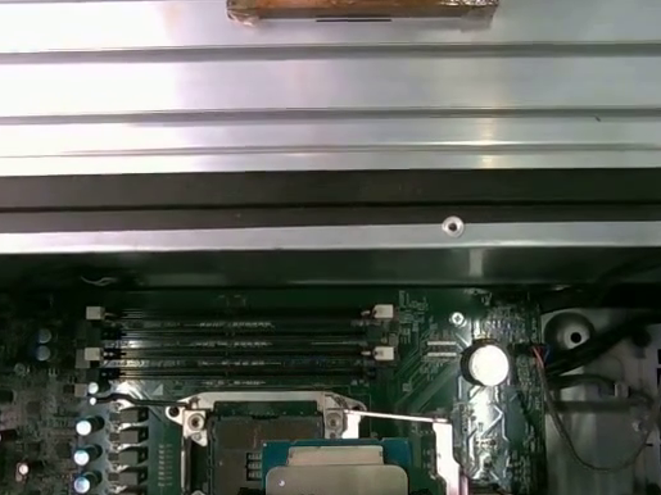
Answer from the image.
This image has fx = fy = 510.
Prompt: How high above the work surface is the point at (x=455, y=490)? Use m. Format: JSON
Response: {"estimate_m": 0.065}

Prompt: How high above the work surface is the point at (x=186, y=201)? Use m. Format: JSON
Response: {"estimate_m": 0.167}

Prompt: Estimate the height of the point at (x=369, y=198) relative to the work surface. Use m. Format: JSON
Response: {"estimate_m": 0.168}

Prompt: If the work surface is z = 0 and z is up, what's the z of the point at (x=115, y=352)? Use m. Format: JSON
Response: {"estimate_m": 0.021}

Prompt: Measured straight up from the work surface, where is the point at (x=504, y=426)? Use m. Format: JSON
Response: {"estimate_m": 0.015}

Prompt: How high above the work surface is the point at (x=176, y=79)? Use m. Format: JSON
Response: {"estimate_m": 0.000}

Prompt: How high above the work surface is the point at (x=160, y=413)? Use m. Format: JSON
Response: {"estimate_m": 0.017}

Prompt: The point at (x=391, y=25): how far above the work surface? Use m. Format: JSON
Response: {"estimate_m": 0.000}

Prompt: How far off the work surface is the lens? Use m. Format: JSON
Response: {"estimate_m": 0.281}

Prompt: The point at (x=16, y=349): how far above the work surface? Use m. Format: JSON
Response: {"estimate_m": 0.017}

